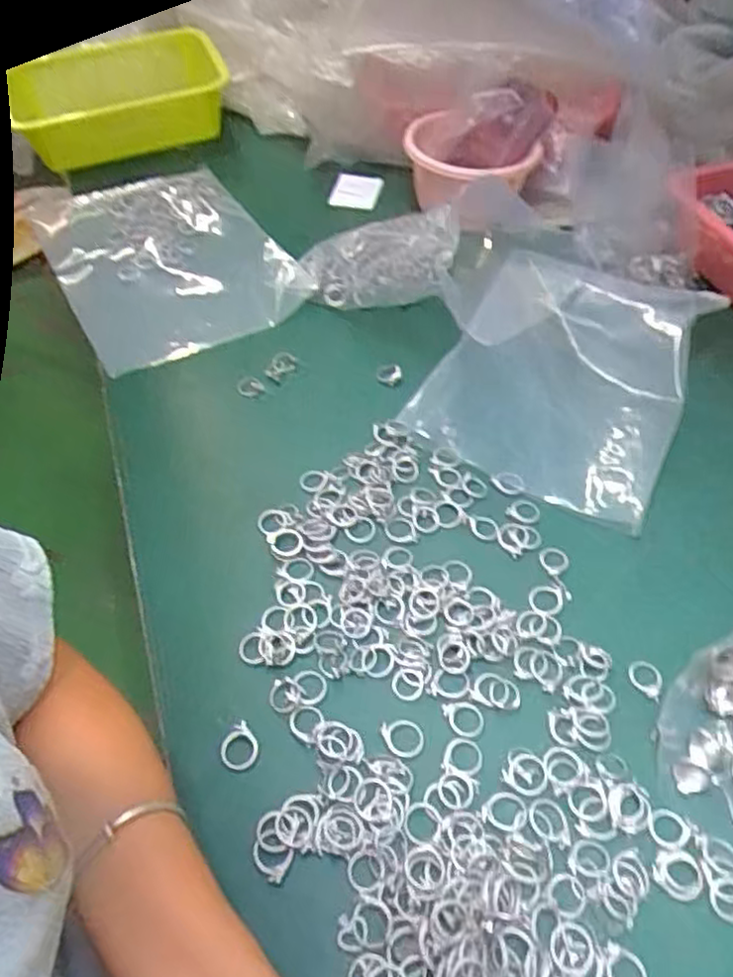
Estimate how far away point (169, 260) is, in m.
0.785
